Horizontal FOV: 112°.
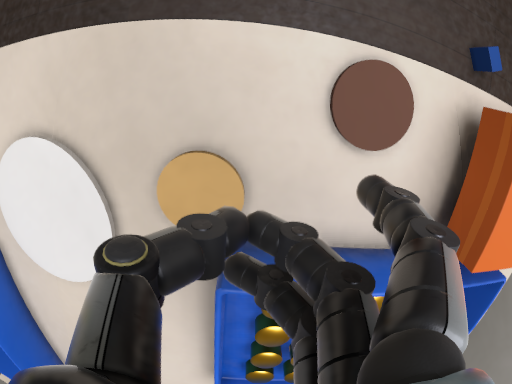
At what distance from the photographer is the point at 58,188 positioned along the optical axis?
0.989 feet

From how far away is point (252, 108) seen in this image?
0.285 meters

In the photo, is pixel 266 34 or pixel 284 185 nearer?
pixel 266 34

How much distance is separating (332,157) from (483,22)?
4.795ft

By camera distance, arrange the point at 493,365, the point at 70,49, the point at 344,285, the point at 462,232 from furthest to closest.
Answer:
the point at 493,365, the point at 462,232, the point at 70,49, the point at 344,285

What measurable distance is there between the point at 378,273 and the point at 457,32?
131.0 centimetres

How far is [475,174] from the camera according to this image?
0.256 meters

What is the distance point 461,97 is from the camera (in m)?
0.272

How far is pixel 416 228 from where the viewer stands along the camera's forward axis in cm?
8.5

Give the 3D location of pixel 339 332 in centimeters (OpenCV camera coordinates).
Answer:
(2.8, 4.8, 7.8)

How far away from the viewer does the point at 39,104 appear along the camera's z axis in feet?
0.879

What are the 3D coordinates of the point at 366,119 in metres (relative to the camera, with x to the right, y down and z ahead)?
(0.129, -0.084, 0.280)

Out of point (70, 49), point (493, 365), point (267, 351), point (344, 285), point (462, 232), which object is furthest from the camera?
point (493, 365)

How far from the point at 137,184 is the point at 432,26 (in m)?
1.323

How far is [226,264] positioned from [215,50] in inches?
8.87

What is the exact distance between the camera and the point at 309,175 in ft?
1.040

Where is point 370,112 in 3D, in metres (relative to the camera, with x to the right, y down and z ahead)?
(0.133, -0.092, 0.276)

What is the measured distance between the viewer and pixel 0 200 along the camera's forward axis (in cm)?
30.9

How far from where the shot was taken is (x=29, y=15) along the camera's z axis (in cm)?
75.5

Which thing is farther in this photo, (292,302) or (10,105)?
(10,105)

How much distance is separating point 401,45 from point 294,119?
1002 mm

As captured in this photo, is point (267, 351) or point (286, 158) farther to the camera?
point (267, 351)
